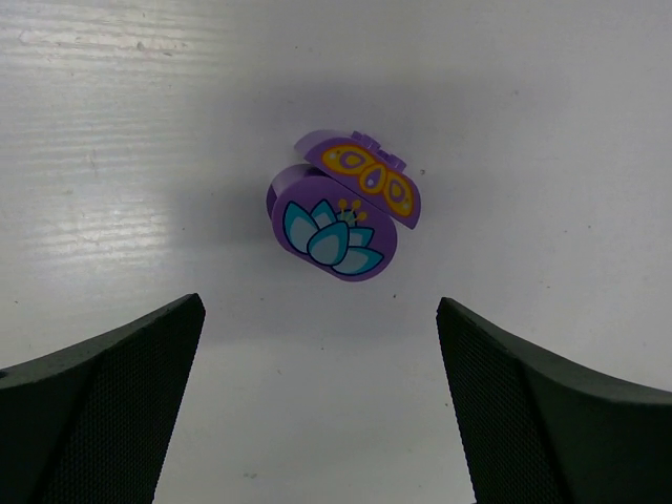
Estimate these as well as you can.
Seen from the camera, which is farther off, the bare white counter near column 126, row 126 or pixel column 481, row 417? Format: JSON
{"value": "bare white counter near column 126, row 126"}
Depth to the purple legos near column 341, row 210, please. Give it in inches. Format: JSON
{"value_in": 7.2}
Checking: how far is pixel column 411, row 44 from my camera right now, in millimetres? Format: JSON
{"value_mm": 193}
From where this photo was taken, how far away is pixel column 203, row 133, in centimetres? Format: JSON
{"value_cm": 18.7}
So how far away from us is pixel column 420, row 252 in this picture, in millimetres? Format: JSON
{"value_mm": 237}
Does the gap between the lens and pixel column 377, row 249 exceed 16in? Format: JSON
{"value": false}
